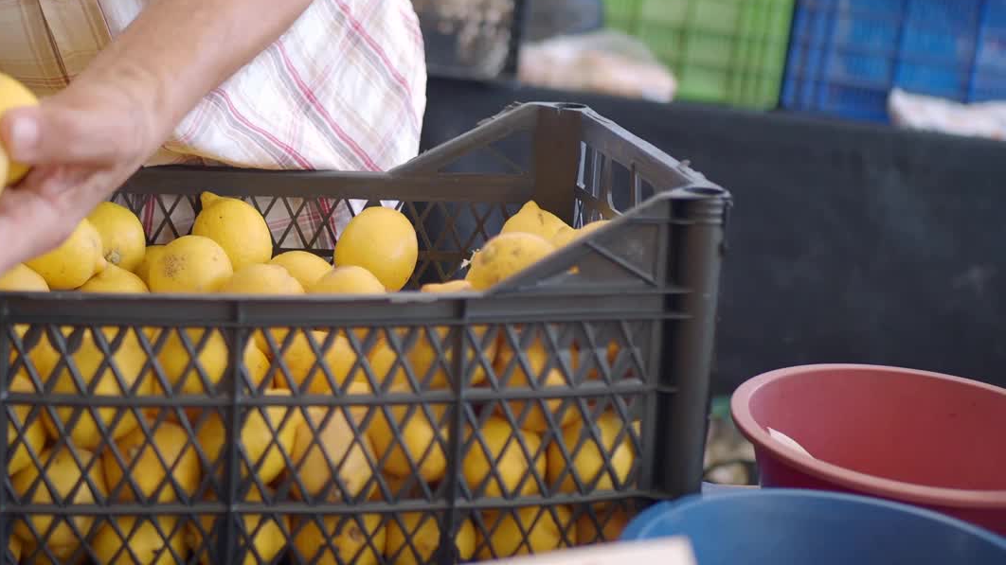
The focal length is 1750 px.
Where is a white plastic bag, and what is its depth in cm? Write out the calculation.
Position in the image: (598, 65)
Edge pixels: (520, 57), (676, 80)
Size in the image = √((676 - 520)² + (80 - 57)²) = 158 px
Actual size ≈ 22.5 cm
Distance = focal length × actual size / size in the image = 1750 × 22.5 / 158 = 249.2 cm
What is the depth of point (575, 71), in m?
2.460
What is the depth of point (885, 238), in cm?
216.0
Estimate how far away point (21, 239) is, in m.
0.955
